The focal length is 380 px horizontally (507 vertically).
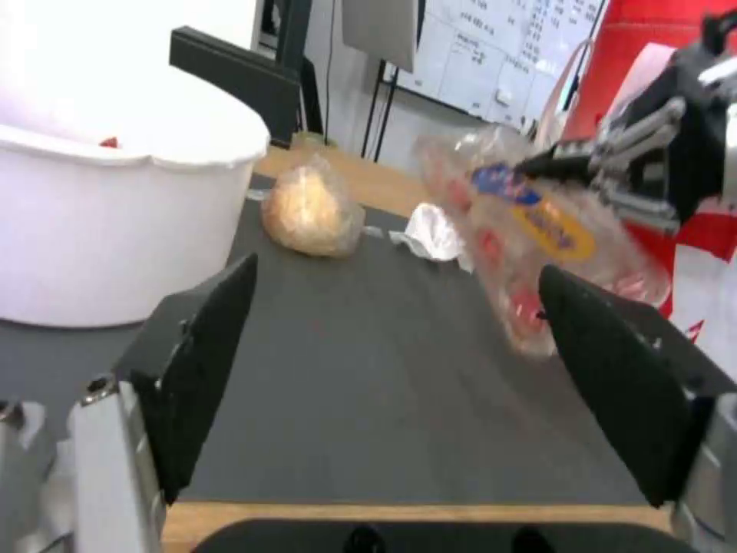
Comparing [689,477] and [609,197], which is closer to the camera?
[689,477]

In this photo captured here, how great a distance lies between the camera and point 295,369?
0.252 meters

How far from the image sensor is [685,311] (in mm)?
333

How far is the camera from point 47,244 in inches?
6.93

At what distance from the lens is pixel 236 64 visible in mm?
590

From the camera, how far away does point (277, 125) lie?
0.643 metres

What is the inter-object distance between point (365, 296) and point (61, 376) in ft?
0.749

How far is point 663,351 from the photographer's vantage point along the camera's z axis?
0.271 ft

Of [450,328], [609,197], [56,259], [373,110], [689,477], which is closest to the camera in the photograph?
[689,477]

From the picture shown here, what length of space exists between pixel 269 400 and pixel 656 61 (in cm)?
38.8

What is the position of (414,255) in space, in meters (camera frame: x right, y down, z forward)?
(0.059, -0.023, 0.470)

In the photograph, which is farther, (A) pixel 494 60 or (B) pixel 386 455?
(A) pixel 494 60

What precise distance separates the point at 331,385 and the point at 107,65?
294 millimetres

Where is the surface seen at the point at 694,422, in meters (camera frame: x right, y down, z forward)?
(0.065, 0.021, 0.074)

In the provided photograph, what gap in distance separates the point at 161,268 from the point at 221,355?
0.140m

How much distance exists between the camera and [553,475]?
0.260 m

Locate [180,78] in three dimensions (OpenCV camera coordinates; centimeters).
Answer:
(-17.3, -13.9, 34.4)

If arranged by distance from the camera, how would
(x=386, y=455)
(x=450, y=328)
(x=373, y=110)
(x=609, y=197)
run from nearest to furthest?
1. (x=386, y=455)
2. (x=609, y=197)
3. (x=450, y=328)
4. (x=373, y=110)

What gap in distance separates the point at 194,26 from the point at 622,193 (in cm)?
70.7

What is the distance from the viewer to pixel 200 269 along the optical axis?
24.5cm

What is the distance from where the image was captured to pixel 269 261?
343 millimetres

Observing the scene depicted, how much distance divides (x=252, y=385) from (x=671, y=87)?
11.67 inches

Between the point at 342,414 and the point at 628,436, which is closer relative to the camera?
the point at 628,436
